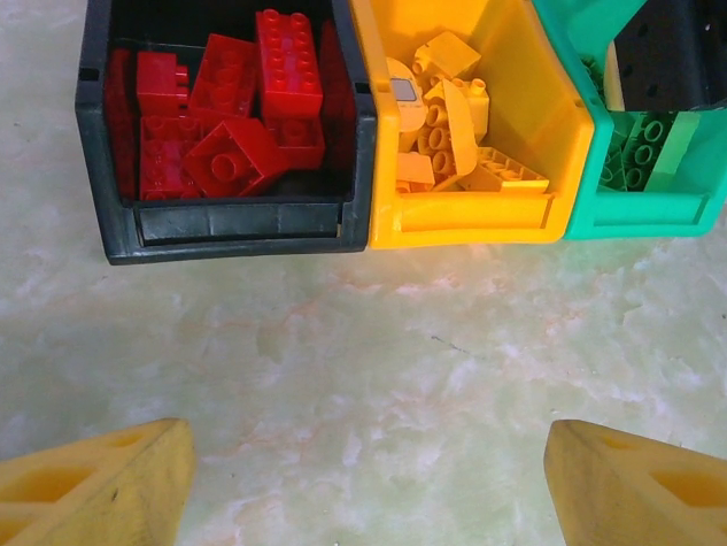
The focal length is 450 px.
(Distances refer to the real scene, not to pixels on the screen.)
distance from pixel (244,507) to pixel (423,128)	8.9 inches.
camera depth of pixel (224,245)	8.2 inches.
pixel (206,377) to pixel (385,108) dist	5.9 inches.
camera depth of pixel (423,128)	10.9 inches.
pixel (206,377) compared to pixel (37,56), nearer	Pixel (206,377).
pixel (244,507) camera range	7.6 inches.
pixel (385,108) or pixel (160,41) nearer camera	Pixel (385,108).
